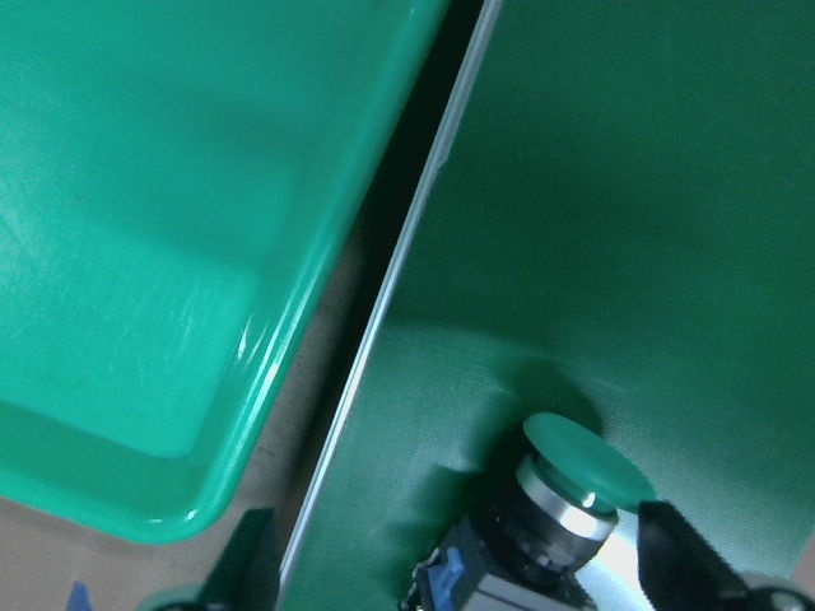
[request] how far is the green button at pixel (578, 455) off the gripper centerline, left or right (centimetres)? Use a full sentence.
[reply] Laterally, the green button at pixel (578, 455) lies away from the gripper tips by 3.3 cm right.
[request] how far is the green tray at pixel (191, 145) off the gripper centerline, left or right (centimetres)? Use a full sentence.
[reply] Laterally, the green tray at pixel (191, 145) lies away from the gripper tips by 8.8 cm left.
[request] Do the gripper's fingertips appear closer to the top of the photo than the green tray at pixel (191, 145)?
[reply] No.
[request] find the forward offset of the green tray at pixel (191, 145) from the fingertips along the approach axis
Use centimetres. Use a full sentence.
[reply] Moving straight along its axis, the tool tip reaches the level of the green tray at pixel (191, 145) after 5.9 cm.
